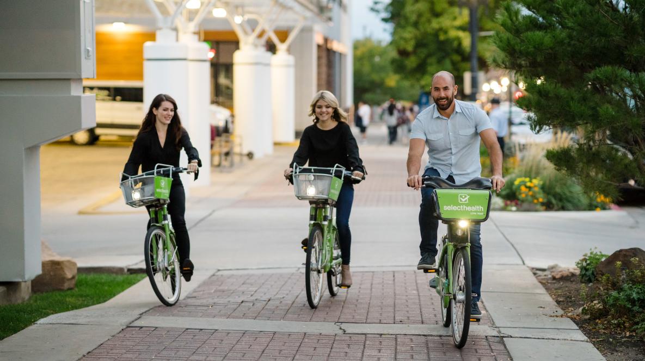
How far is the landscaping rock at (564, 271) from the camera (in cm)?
1671.9
